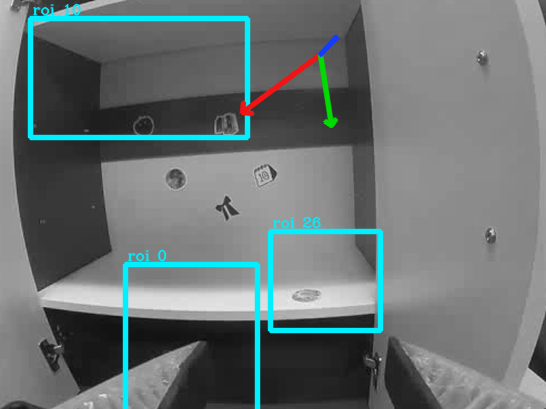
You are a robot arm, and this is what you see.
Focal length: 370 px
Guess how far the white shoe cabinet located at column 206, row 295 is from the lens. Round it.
Around 0.43 m.
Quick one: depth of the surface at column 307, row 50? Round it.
Around 0.61 m.
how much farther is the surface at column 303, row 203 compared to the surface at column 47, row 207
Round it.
Around 0.18 m.
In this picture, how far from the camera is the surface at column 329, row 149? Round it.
Around 0.64 m.
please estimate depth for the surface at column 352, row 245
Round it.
Around 0.64 m.
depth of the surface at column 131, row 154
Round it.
Around 0.66 m.
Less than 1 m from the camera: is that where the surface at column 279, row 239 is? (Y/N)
Y.
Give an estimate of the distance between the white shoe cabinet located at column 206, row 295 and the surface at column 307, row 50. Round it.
Around 0.52 m.
